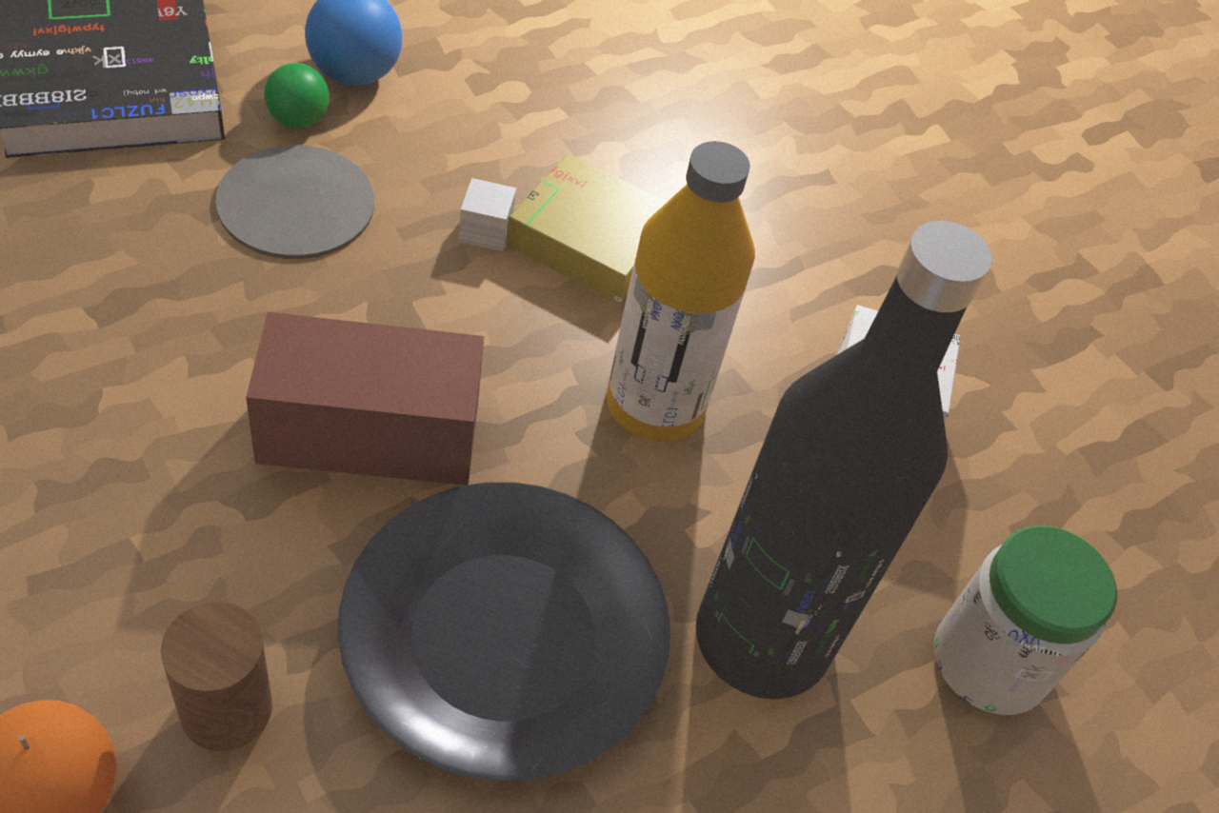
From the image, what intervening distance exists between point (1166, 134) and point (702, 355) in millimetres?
519

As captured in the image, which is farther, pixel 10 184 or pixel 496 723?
pixel 10 184

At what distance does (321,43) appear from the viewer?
0.90 m

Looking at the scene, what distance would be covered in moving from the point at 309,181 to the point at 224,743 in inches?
15.35

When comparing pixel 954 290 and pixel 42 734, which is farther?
pixel 42 734

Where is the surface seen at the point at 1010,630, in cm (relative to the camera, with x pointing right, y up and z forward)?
(19.7, -11.0, 65.2)

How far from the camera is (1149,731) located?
717 millimetres

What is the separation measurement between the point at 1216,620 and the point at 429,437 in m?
0.46

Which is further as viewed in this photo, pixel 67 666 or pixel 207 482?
pixel 207 482

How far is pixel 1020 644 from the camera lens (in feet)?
2.13

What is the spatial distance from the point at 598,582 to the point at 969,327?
32.8cm

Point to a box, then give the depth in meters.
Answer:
[584,226], 0.851 meters

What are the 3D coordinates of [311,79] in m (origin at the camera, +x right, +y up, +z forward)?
(-0.197, 0.216, 0.881)

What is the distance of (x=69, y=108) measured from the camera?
0.85 meters

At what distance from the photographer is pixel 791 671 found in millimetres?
673

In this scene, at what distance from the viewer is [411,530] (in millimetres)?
712

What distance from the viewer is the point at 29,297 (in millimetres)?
792

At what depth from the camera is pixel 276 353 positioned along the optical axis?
0.71 meters

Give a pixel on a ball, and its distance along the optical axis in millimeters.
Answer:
(296, 95), 876 millimeters
